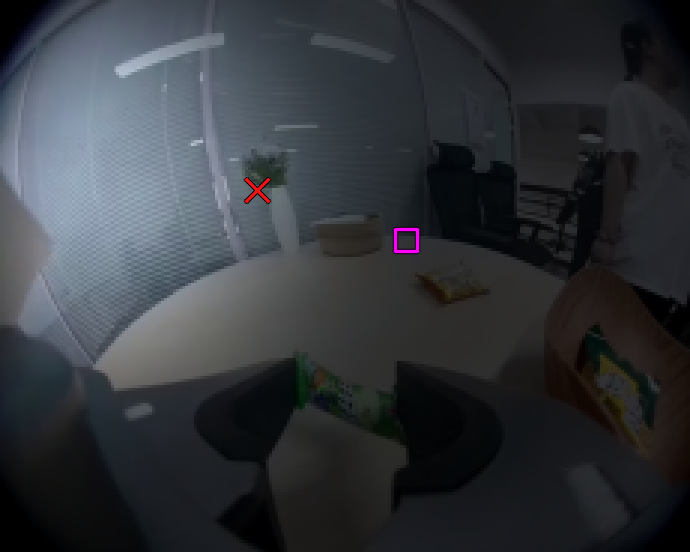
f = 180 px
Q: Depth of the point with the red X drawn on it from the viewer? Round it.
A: 0.60 m or so.
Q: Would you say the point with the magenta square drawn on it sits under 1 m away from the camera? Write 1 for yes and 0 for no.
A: 1
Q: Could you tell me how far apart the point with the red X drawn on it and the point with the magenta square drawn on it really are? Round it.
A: The distance is about 0.58 m.
